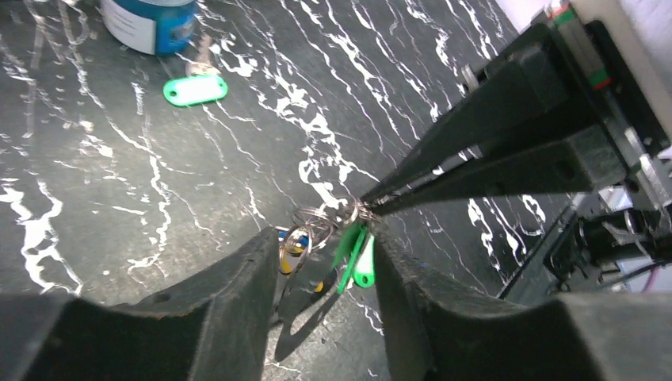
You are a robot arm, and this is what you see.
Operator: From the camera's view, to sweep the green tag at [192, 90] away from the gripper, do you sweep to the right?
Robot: no
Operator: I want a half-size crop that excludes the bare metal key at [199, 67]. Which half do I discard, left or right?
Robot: left
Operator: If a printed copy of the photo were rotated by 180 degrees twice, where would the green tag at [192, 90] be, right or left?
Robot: left
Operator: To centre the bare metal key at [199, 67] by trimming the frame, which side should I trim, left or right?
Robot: right
